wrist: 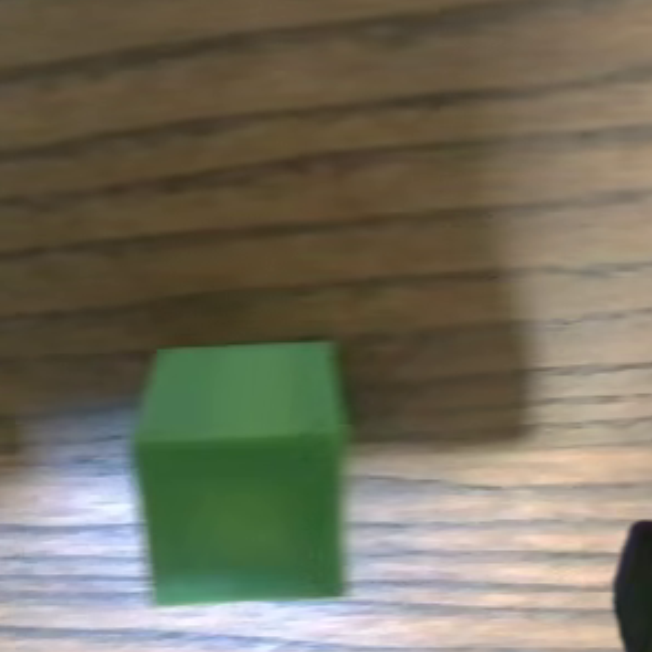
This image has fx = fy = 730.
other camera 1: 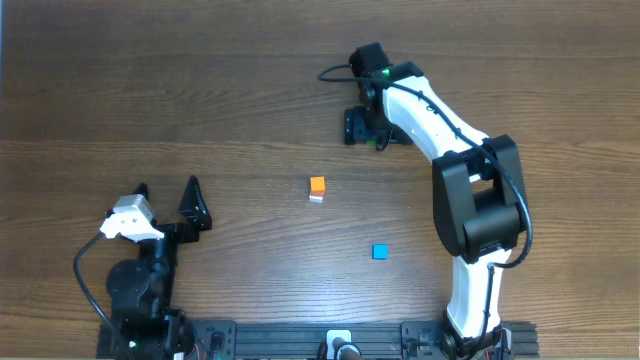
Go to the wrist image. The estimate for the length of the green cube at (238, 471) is 1.4 inches.
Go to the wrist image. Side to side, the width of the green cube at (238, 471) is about 1.0 inches.
